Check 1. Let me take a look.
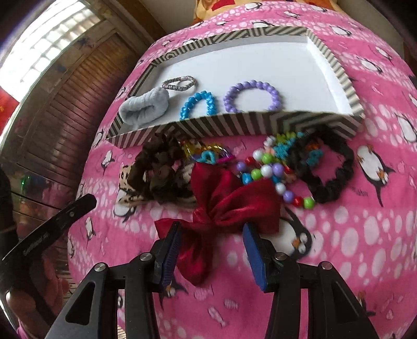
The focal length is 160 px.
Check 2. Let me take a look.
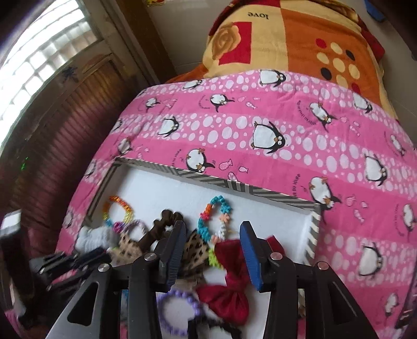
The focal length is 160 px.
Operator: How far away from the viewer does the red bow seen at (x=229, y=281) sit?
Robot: It's roughly 143 mm from the lens.
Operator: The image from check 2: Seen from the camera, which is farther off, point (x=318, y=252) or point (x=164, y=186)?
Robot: Looks like point (x=164, y=186).
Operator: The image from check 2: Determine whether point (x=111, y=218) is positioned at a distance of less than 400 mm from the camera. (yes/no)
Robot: Yes
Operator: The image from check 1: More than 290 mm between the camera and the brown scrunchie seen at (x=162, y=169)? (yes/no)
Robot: No
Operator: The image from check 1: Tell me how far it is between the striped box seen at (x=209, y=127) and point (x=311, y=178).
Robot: It comes to 103 mm.
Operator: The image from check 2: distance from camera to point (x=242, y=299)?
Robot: 135 mm.
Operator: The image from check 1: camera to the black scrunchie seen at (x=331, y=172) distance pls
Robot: Depth: 109 mm.
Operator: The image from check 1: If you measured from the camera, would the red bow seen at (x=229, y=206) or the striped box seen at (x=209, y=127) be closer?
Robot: The red bow, by the look of it.
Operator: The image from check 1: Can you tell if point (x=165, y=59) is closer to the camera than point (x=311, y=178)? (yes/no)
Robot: No
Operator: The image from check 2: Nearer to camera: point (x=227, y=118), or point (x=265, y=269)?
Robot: Point (x=265, y=269) is nearer the lens.
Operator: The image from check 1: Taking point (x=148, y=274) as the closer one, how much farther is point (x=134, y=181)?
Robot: 74 mm, approximately.
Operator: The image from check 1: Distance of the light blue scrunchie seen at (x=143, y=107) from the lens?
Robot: 197 mm or so.
